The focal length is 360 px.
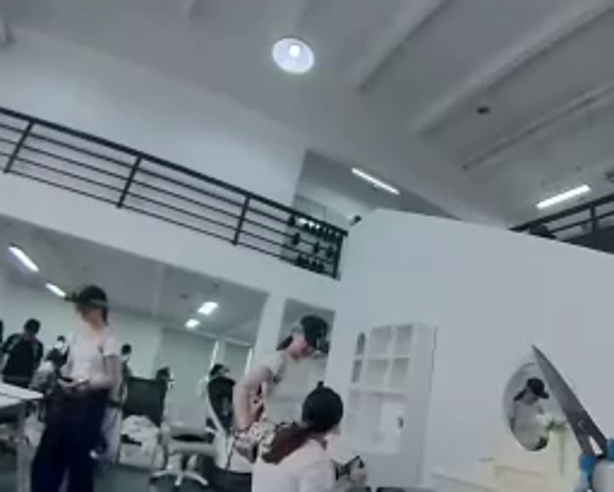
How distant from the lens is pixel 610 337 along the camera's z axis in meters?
1.636

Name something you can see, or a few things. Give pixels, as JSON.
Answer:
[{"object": "scissors", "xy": [584, 433]}]

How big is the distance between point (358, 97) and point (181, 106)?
9.867 feet

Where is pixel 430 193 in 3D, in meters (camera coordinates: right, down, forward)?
(2.259, -1.030, 6.520)

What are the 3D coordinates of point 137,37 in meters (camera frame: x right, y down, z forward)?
(-2.566, -3.146, 5.124)

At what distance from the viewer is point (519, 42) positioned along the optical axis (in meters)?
4.641

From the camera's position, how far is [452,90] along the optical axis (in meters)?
5.810

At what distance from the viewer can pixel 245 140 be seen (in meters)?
5.437

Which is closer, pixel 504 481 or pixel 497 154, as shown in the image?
pixel 504 481

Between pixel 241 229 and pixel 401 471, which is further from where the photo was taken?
pixel 241 229

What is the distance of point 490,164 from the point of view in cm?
667.6

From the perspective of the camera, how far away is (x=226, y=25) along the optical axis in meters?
5.386

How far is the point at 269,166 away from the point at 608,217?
4.645 m

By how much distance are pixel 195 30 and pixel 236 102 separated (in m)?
1.401

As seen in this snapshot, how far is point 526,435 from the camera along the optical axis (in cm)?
180.4

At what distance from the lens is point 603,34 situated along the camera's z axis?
3.973 meters

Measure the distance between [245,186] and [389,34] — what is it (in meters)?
3.125

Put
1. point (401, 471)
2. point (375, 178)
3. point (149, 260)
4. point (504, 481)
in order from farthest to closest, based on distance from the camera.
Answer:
point (375, 178) → point (149, 260) → point (401, 471) → point (504, 481)
